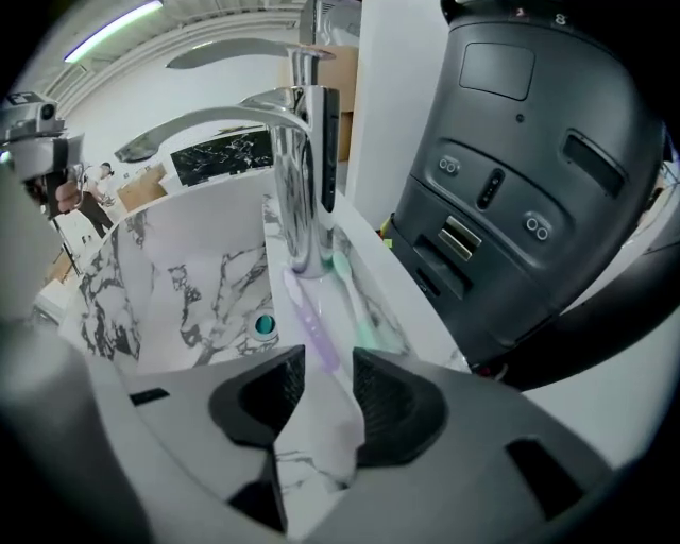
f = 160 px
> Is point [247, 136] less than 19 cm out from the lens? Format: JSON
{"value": false}
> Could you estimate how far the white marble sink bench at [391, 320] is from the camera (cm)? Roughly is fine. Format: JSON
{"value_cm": 11}
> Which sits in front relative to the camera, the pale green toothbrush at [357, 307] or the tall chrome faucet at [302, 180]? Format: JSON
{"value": "tall chrome faucet"}
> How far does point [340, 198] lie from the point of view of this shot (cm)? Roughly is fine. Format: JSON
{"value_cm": 19}
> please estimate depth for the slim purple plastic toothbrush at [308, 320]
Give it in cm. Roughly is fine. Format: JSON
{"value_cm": 13}
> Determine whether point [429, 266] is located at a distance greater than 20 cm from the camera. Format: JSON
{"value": true}
